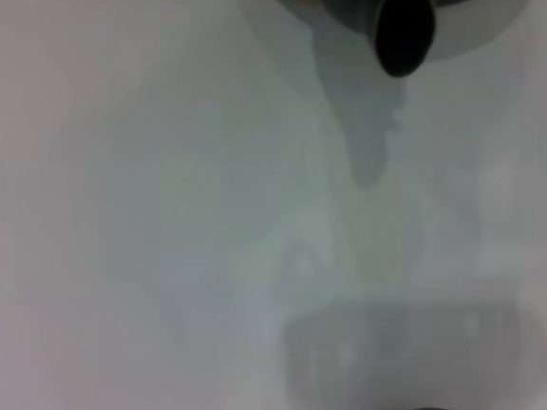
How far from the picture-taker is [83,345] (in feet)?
0.553

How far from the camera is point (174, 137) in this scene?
0.605ft

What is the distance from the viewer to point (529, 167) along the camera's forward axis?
0.221 m

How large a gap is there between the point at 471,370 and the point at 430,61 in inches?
4.47

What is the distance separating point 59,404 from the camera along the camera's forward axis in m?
0.164

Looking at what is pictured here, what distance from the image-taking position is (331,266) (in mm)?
193

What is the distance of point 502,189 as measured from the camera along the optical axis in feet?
0.710

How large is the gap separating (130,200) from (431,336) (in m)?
0.112

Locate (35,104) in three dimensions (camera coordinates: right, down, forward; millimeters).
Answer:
(-71, -30, 174)

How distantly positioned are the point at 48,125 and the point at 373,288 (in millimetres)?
116

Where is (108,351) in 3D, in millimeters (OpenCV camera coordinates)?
(-48, 43, 170)

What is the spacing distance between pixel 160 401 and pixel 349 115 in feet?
0.370

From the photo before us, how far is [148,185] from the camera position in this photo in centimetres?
18.0

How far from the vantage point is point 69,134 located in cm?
17.6

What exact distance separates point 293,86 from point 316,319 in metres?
0.079

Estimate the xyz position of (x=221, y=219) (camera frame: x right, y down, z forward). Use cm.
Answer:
(-1.7, 0.5, 18.5)

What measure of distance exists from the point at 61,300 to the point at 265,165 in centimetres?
7.5

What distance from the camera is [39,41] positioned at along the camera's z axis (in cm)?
17.7
